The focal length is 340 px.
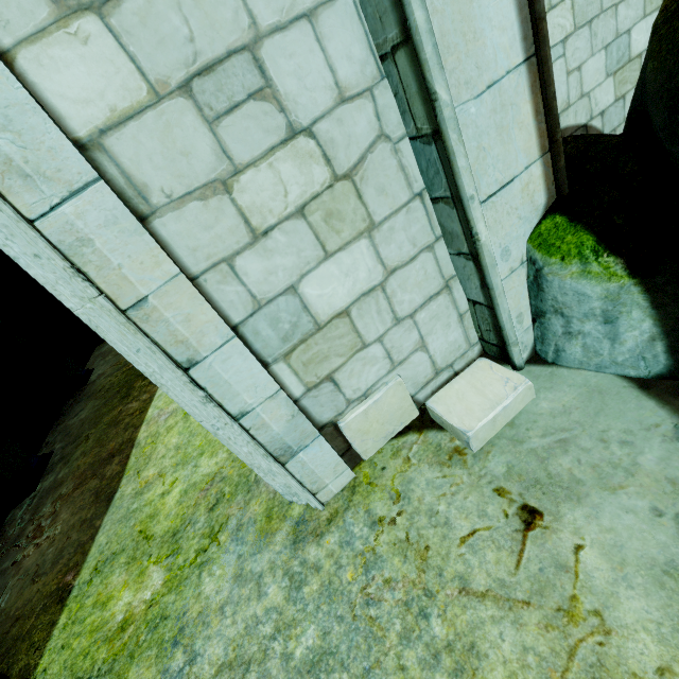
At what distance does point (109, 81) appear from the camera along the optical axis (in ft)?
4.44

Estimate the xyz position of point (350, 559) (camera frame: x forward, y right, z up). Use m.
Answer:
(2.17, 0.07, -1.40)

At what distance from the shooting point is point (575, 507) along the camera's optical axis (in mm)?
1772

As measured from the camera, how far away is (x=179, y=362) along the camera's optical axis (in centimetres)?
176

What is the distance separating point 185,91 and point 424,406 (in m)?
2.45

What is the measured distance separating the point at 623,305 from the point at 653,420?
0.66 m

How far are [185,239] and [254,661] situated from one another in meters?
2.43

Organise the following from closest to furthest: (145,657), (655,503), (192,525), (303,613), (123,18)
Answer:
1. (123,18)
2. (655,503)
3. (303,613)
4. (145,657)
5. (192,525)

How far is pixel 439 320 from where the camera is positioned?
99.1 inches

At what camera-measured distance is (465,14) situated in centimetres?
151

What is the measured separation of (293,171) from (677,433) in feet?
7.99

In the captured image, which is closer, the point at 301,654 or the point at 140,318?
the point at 140,318

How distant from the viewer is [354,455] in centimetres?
263

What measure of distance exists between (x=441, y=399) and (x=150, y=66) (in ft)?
7.96

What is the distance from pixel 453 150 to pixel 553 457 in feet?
5.91

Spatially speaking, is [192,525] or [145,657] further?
[192,525]

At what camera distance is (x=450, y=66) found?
156 centimetres

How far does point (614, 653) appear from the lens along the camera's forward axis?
136 cm

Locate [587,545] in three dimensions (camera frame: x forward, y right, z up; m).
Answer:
(1.64, 1.20, -1.00)

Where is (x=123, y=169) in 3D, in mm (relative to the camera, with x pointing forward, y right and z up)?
(1466, -932, 735)

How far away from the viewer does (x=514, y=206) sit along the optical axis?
2002 millimetres

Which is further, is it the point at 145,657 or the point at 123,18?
the point at 145,657

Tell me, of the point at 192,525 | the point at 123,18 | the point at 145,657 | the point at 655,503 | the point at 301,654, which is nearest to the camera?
the point at 123,18
